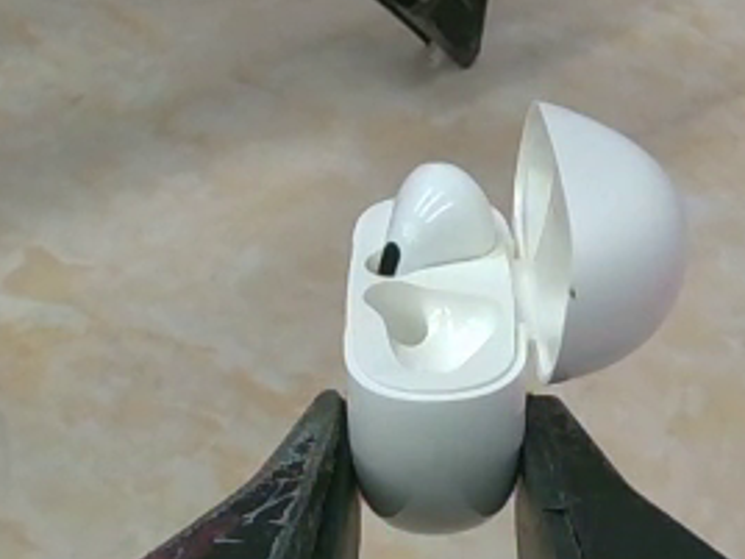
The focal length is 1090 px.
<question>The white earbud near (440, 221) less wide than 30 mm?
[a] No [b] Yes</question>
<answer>[b] Yes</answer>
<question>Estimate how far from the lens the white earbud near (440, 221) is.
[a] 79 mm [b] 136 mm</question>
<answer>[b] 136 mm</answer>
